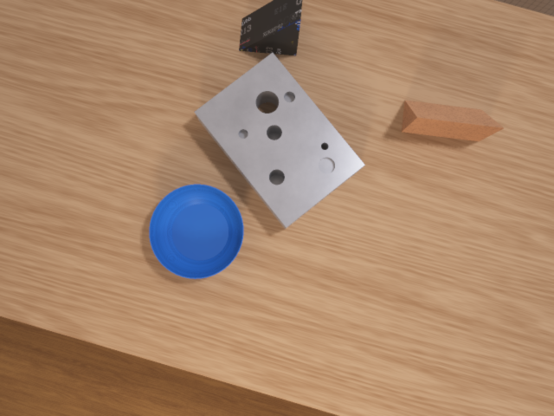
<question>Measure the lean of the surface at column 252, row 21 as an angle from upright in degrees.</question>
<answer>40°</answer>
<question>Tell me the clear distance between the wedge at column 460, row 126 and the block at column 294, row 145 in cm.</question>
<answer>9.2 cm</answer>
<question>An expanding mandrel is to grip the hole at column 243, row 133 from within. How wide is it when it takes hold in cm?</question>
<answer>1.4 cm</answer>
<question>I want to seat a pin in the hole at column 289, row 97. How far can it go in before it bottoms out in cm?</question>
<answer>1.2 cm</answer>
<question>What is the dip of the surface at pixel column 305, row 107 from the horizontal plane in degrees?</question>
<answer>0°</answer>
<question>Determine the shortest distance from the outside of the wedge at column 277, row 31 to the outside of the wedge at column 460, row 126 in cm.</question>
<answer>18.5 cm</answer>
